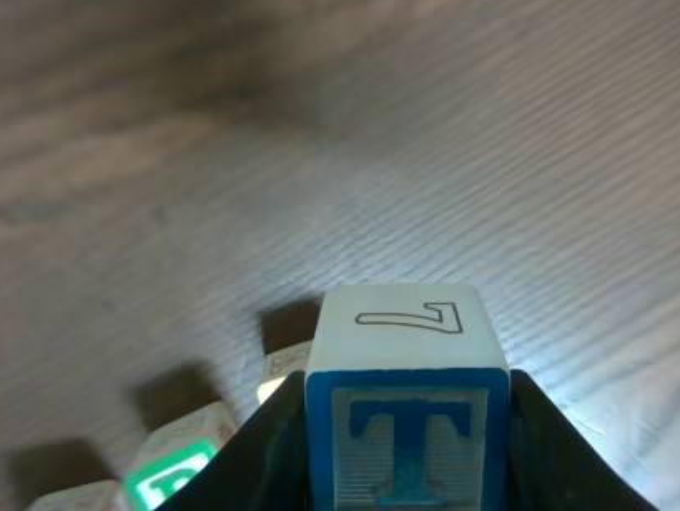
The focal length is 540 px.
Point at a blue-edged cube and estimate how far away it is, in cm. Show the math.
Position in the image: (406, 377)
Edges: (306, 398), (507, 396)
Apparent size = sqrt((507 - 306)^2 + (398 - 396)^2) = 201 px
Actual size: about 2.9 cm
Depth = focal length * actual size / apparent size = 540 * 2.9 / 201 = 7.8 cm
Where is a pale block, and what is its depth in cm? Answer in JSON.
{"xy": [182, 446], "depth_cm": 17.7}
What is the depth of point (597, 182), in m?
0.221
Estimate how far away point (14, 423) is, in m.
0.194
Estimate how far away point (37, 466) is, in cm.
19.6
